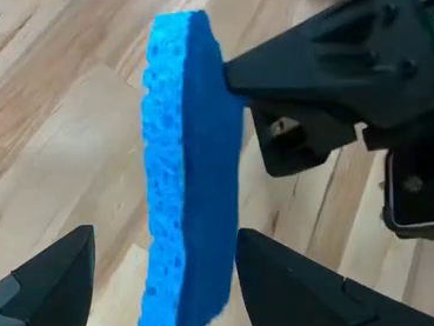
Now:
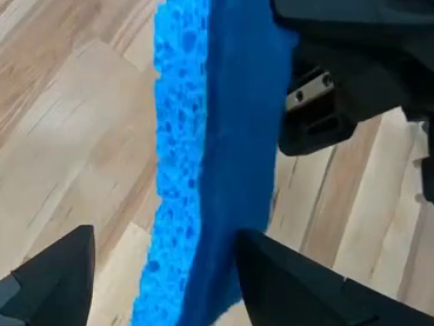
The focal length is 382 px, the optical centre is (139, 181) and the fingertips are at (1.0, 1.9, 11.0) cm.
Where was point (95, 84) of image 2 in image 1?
[100, 108]
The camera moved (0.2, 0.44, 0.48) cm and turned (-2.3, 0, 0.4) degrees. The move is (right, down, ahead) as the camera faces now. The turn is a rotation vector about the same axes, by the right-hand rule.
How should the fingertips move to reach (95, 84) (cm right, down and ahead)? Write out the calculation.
Same point in image 1: (100, 108)
Lens distortion: small
Corrected for the turn = (100, 108) rotated by (2.3, 0, -0.4) degrees = (99, 92)
Shift in y = 92 - 84 = 8 px, too small to triangulate
Estimated depth: about 24.2 cm
Right of the camera = (x - centre x) * depth / focal length = (95 - 139) * 24.2 / 382 = -2.8 cm
Down from the camera = (y - centre y) * depth / focal length = (84 - 181) * 24.2 / 382 = -6.1 cm
Offset = (right, down, depth) - fingertips = (-2.8, -6.1, 24.2) - (1.0, 1.9, 11.0) = (-3.8, -8.0, 13.2) cm
Would closing now pinch that exact spot? no
